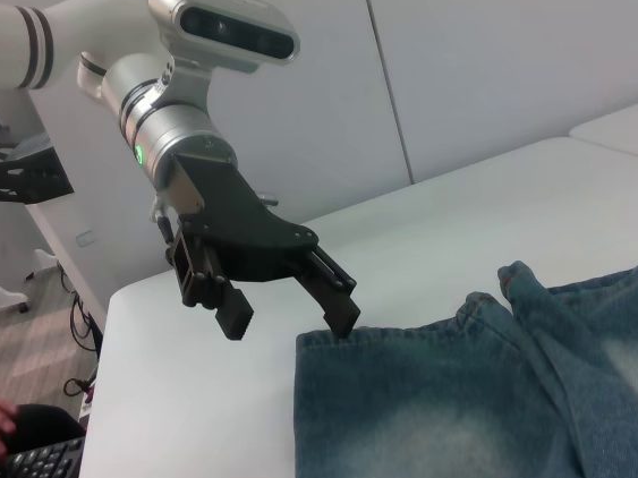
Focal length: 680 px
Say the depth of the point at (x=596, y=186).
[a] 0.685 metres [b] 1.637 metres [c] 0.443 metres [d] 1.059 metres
[a]
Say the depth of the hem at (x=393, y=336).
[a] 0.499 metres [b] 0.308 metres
[a]
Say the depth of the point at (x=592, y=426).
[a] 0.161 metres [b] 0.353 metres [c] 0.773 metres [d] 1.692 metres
[b]
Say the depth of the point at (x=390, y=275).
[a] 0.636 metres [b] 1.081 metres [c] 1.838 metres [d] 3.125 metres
[a]
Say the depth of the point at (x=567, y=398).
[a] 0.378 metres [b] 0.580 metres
[a]
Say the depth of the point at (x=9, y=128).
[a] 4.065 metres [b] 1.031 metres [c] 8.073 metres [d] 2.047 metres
[d]
